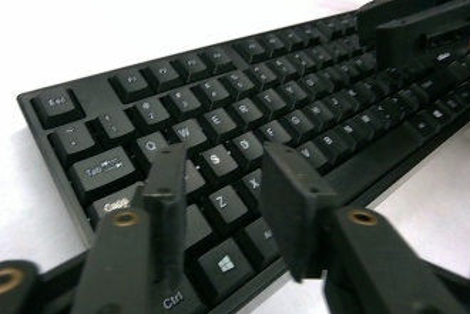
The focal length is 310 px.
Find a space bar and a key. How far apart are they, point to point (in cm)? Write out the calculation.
Space bar: pixel (372, 163), depth ≈ 16.9 cm
Key: pixel (104, 171), depth ≈ 12.8 cm
Difference in the image plane ≈ 13.4 cm
Depth difference = 16.9 - 12.8 = 4.1 cm
Distance = √(difference in the image plane² + depth difference²) = √(13.4² + 4.1²) = 14.0 cm
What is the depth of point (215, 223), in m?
0.130
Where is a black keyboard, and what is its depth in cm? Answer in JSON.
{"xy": [288, 86], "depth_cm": 18.5}
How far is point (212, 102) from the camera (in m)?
0.163
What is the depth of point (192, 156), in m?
0.147
